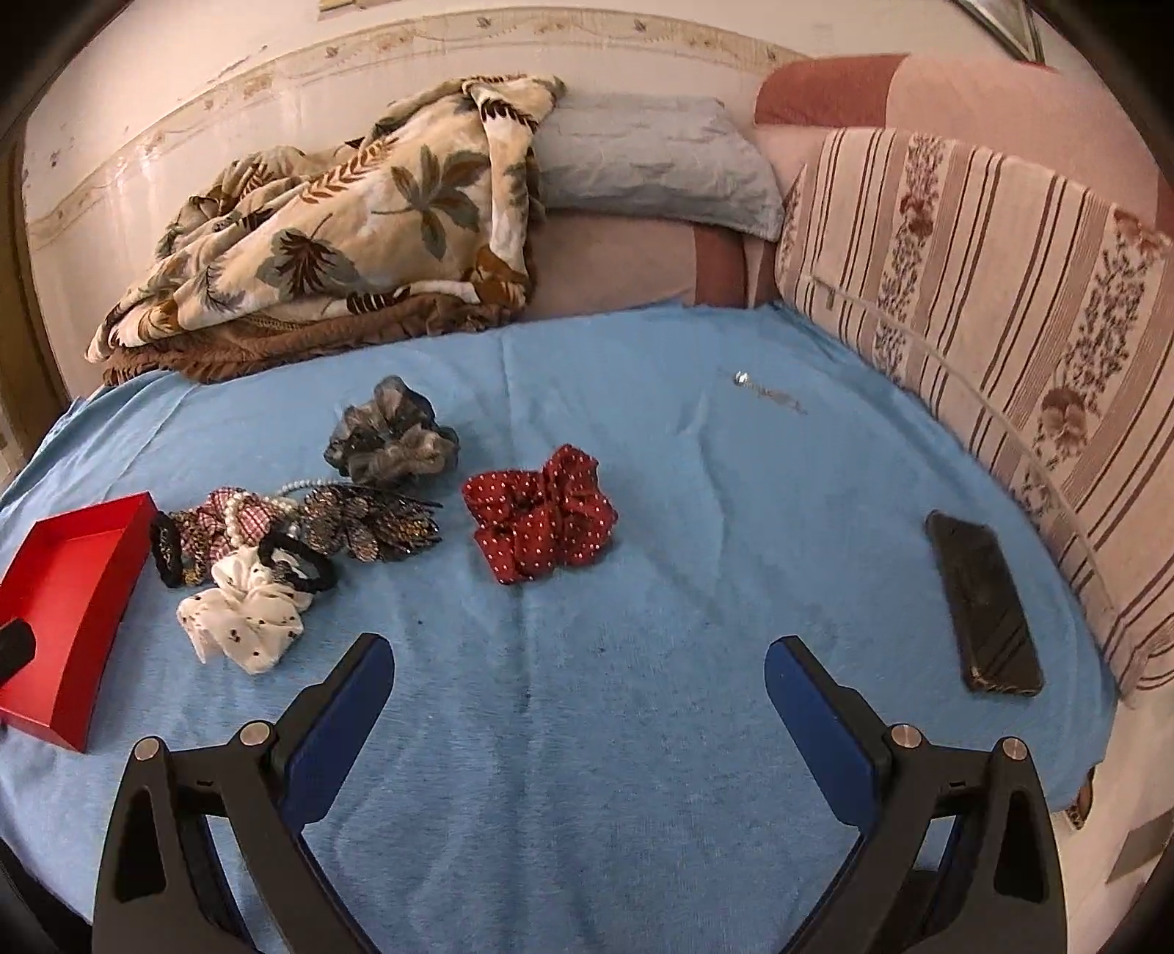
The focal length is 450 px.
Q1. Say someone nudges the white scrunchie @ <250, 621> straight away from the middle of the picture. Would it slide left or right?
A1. Left.

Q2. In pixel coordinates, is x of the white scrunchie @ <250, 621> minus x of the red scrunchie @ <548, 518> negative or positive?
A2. Negative.

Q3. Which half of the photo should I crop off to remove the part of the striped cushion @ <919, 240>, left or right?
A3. Right.

